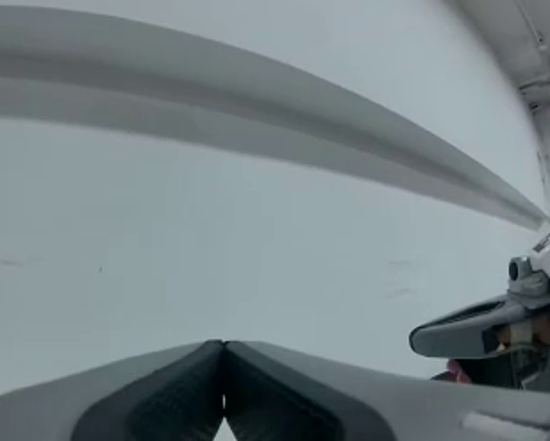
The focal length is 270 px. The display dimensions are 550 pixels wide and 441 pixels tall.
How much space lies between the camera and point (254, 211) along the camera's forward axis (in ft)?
2.136

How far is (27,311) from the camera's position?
364 mm

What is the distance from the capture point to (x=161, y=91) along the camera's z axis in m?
0.554

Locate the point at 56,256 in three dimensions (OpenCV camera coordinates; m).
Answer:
(-0.411, 0.073, 0.406)

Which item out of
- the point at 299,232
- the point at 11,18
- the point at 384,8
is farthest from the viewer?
the point at 384,8

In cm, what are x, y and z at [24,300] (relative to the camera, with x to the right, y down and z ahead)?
(-46.2, 16.0, 36.2)

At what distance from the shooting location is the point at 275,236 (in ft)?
2.217

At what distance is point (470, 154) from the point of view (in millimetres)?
1086

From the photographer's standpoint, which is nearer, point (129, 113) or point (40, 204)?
point (40, 204)

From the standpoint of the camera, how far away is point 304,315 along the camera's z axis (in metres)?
0.700

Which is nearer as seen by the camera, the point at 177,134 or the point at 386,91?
the point at 177,134

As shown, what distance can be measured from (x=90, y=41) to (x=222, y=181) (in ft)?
1.387

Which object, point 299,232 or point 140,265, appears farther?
point 299,232

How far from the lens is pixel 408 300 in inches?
37.95

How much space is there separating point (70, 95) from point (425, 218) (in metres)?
1.268

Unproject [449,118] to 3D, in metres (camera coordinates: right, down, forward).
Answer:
(0.724, -0.403, 1.006)

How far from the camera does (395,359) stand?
0.906 metres

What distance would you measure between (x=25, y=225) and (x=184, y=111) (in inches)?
16.91

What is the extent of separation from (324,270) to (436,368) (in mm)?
864

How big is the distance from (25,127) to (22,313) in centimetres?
37.9

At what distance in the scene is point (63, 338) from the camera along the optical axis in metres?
0.396

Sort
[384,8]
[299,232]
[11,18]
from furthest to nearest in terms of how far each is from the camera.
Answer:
[384,8] → [299,232] → [11,18]

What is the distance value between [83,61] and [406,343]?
132.5cm
